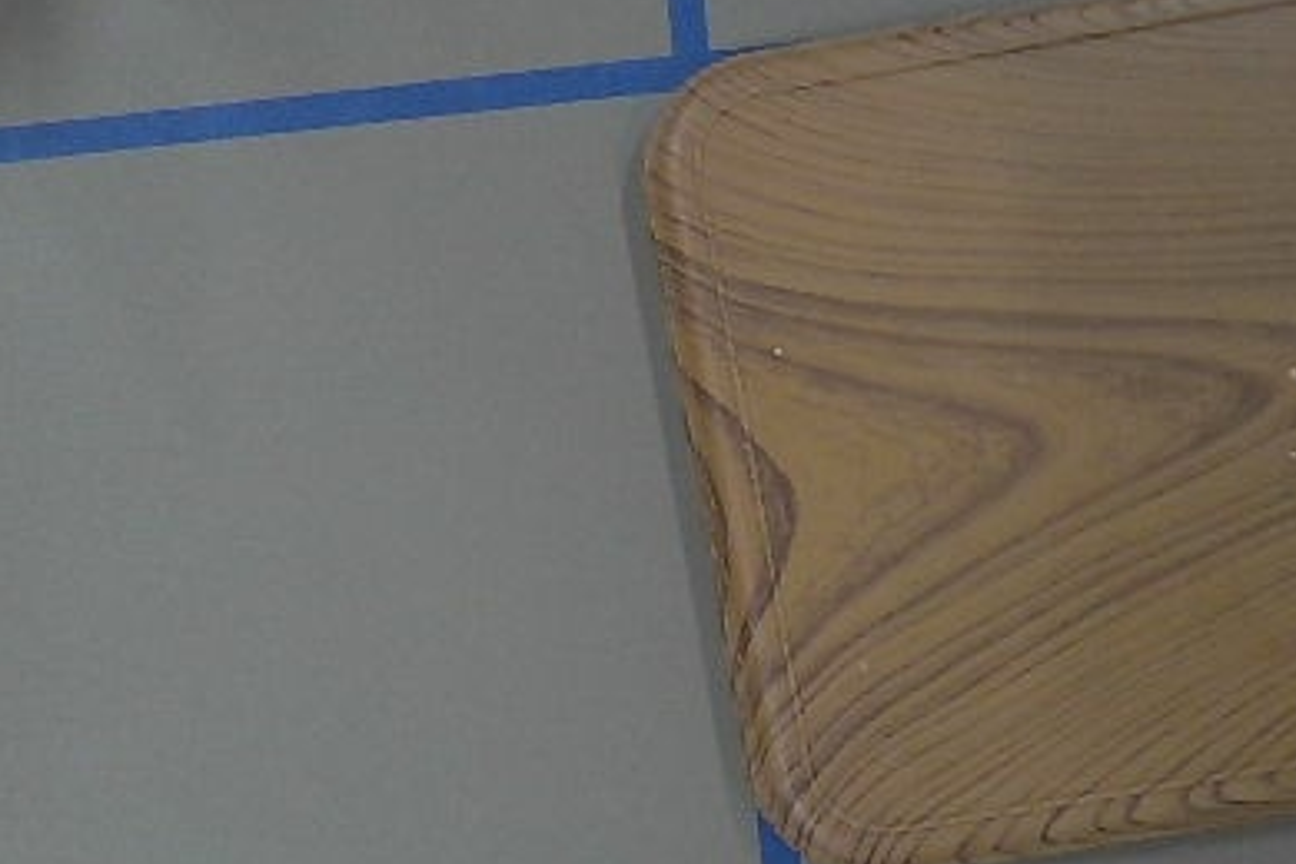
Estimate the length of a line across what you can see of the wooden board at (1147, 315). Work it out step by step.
Actual span ≈ 21.4 cm
Edges: (1094, 0), (1234, 823)
Span in pixels = √((1234 - 1094)² + (823 - 0)²) = 835 px
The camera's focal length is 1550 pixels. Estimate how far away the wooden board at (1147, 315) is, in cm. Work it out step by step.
Distance from the camera = focal length × actual span / span in pixels = 1550 × 21.4 / 835 = 39.7 cm
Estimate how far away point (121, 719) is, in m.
0.414
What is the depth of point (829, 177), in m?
0.405
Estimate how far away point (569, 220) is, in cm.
42.0
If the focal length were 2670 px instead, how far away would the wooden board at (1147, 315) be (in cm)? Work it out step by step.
Distance from the camera = focal length × actual span / span in pixels = 2670 × 21.4 / 835 = 68.4 cm
